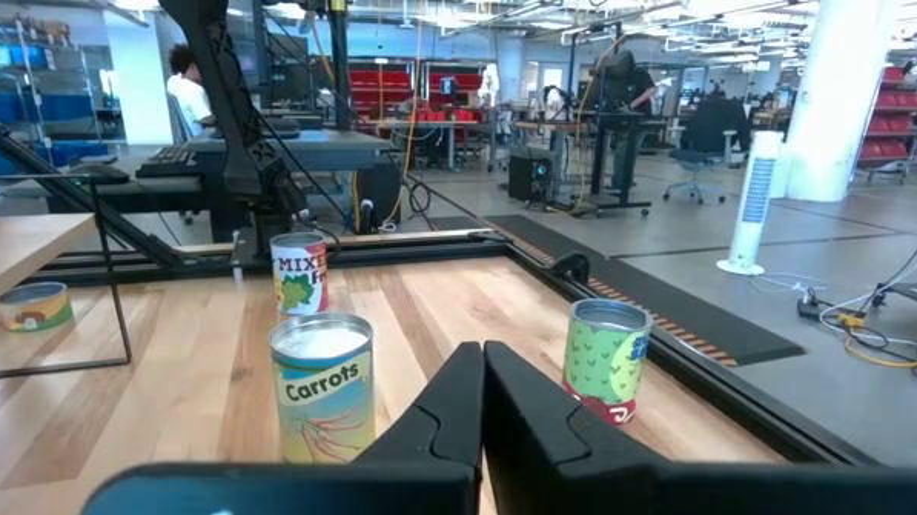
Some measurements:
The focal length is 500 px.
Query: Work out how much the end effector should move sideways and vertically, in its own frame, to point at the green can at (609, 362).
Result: Right by 0.125 metres and down by 0.136 metres
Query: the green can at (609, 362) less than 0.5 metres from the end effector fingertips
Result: Yes
